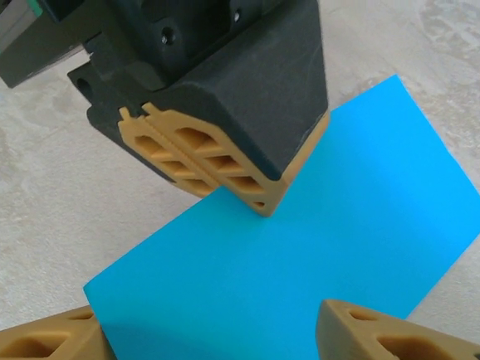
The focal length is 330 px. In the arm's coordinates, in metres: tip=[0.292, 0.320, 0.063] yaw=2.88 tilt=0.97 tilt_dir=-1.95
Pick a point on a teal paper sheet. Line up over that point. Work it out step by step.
Teal paper sheet: pixel (206, 311)
Going straight down, the gripper lands at: (217, 319)
Offset right in the image ≈ -0.004 m
Offset up in the image ≈ 0.002 m
Image right, in the arm's axes = (cos(yaw), sin(yaw)) = (cos(2.88), sin(2.88)) = (-0.966, 0.259)
Image up, in the arm's axes = (-sin(yaw), cos(yaw)) = (-0.259, -0.966)
Move = offset right · image right + offset up · image up = -0.004 · (-0.966, 0.259) + 0.002 · (-0.259, -0.966) = (0.003, -0.003) m
Target = tip + move = (0.292, 0.320) + (0.003, -0.003) = (0.295, 0.317) m
Distance to move = √(0.003² + (-0.003)²) = 0.004 m
Already lined up (within 0.02 m)? 0.004 < 0.02, so yes
